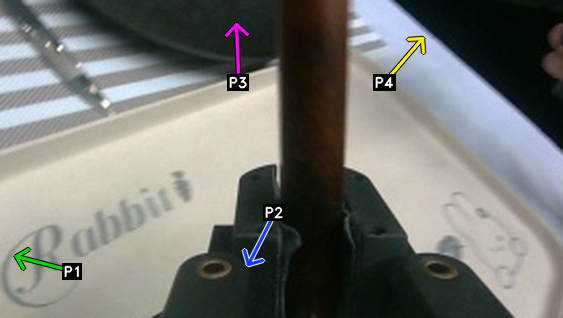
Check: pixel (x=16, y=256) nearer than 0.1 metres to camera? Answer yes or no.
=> No.
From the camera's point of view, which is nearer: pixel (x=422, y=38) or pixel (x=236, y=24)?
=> Pixel (x=236, y=24).
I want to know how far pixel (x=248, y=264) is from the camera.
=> Around 0.076 metres.
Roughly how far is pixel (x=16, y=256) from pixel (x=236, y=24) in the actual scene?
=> Around 0.244 metres.
